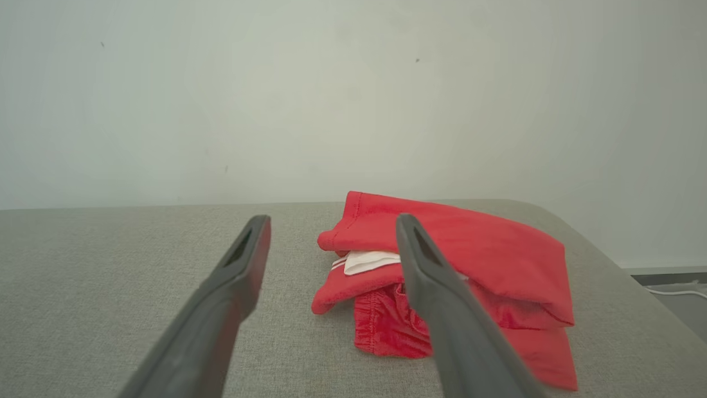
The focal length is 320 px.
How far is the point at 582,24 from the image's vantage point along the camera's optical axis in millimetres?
535

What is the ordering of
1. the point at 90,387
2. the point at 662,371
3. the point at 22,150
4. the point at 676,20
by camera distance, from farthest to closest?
the point at 22,150
the point at 676,20
the point at 662,371
the point at 90,387

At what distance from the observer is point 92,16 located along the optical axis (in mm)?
502

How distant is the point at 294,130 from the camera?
604mm

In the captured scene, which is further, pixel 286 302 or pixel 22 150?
pixel 22 150

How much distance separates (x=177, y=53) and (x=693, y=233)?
1165 millimetres

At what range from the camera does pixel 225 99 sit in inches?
22.59

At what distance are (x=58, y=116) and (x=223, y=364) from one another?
771 mm

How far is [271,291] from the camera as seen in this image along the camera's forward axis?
0.301 m

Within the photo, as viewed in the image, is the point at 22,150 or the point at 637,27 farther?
the point at 22,150

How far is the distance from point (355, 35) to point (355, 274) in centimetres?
43.6

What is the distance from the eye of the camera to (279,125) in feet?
1.961

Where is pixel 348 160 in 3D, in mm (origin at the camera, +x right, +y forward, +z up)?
(-11, 632, 77)

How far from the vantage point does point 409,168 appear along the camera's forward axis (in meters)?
0.643

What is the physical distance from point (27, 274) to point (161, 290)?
0.166m

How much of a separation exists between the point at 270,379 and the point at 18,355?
21.1 cm

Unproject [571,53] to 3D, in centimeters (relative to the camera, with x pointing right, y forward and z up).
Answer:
(38.5, 55.6, 25.7)

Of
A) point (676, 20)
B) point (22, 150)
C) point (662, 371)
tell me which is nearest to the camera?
point (662, 371)

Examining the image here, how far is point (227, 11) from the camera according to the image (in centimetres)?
51.0

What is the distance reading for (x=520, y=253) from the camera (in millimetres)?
268

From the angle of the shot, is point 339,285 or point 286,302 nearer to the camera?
point 339,285

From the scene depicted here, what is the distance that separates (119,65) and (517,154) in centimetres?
76.8

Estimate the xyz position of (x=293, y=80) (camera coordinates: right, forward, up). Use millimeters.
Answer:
(-108, 563, 215)
